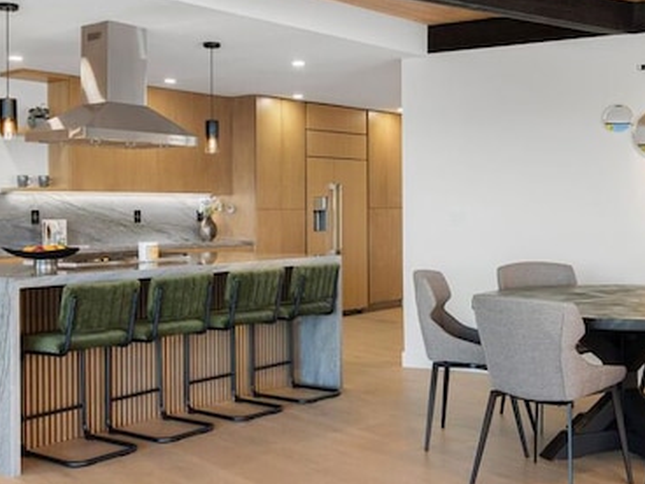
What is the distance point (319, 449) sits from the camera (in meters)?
4.57

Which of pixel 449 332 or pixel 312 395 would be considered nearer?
pixel 449 332

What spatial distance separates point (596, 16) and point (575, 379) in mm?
3183

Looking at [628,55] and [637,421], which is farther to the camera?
[628,55]

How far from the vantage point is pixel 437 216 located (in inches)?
272

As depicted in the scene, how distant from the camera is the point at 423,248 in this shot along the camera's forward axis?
22.9ft

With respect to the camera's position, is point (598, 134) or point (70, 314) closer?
point (70, 314)

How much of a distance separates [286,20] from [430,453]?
2930mm

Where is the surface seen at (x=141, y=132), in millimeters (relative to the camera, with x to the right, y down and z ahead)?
(-1166, -707, 5553)

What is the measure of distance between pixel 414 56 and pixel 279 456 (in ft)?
12.2

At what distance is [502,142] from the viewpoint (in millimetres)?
6624

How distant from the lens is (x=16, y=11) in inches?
204

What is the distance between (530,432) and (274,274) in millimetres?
1847

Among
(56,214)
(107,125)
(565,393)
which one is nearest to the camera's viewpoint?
(565,393)

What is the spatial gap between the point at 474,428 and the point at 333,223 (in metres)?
4.99

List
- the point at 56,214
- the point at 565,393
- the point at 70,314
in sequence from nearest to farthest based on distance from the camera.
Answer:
1. the point at 565,393
2. the point at 70,314
3. the point at 56,214

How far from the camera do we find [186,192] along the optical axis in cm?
875

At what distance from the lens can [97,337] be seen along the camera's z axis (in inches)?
178

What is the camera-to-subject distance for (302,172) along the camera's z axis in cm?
949

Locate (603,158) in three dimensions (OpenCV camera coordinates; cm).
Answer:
(209, -62, 625)

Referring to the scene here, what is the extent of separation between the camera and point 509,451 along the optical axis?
446cm

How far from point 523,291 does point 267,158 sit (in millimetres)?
4710

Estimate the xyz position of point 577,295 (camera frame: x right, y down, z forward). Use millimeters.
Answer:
(1379, 289, 4584)
